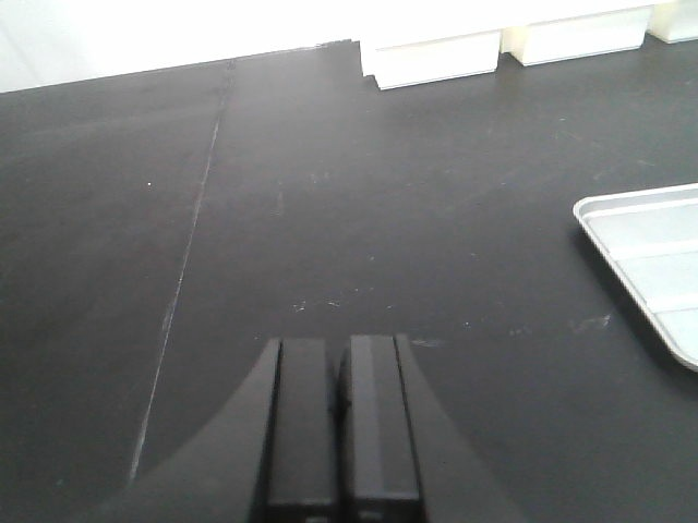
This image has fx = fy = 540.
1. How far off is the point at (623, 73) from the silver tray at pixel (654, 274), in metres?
About 0.312 metres.
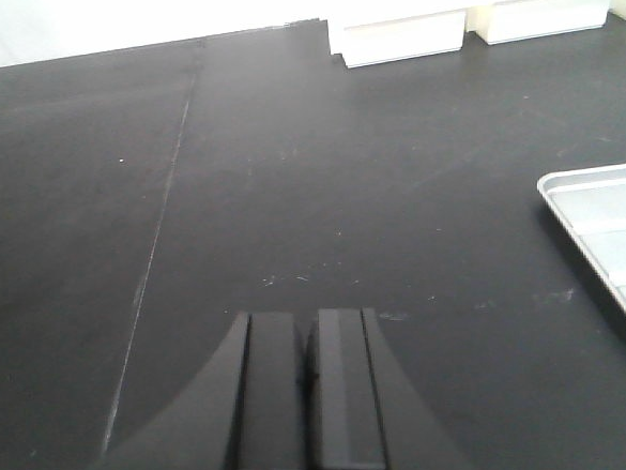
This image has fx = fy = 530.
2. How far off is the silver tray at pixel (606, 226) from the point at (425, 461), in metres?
About 0.303 metres.
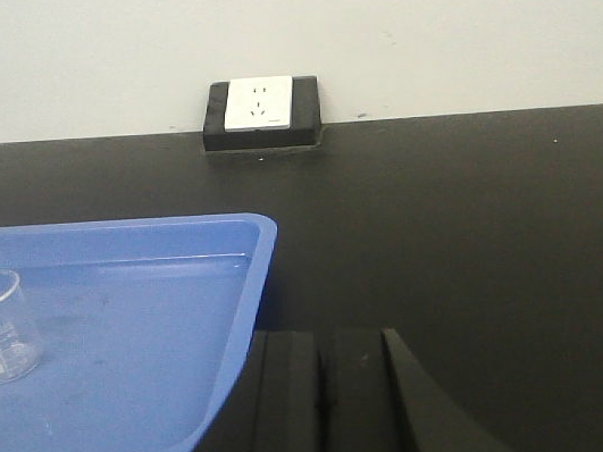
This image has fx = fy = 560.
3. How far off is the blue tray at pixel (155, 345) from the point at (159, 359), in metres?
About 0.016 metres.
